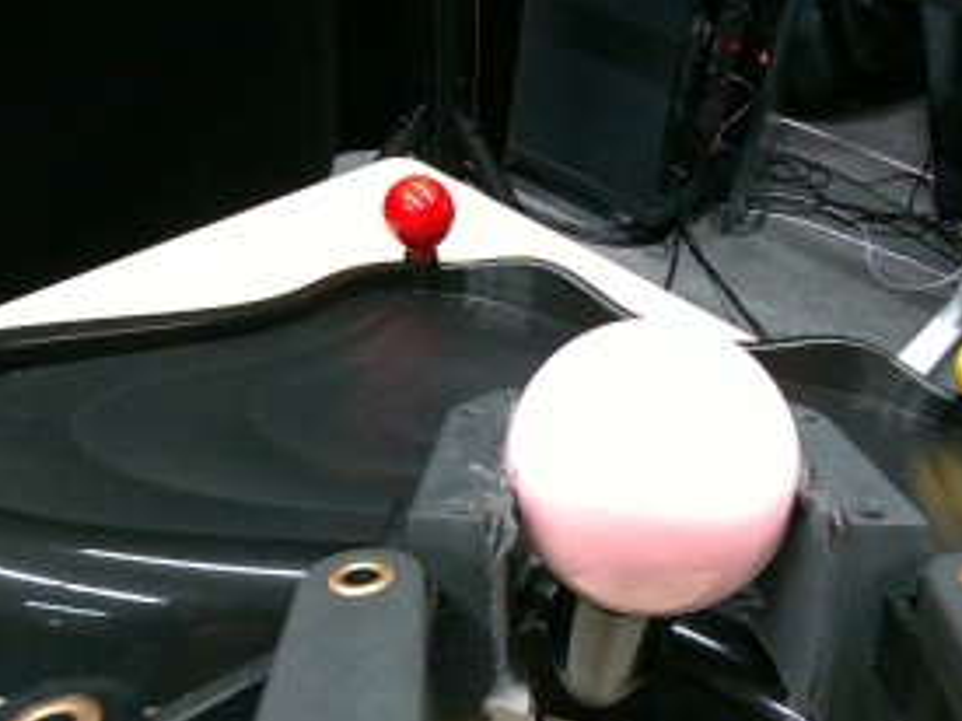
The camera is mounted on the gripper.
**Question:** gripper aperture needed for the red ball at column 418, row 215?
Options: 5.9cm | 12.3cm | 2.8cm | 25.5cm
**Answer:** 2.8cm

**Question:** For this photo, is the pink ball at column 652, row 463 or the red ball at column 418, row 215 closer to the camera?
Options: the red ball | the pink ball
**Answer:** the pink ball

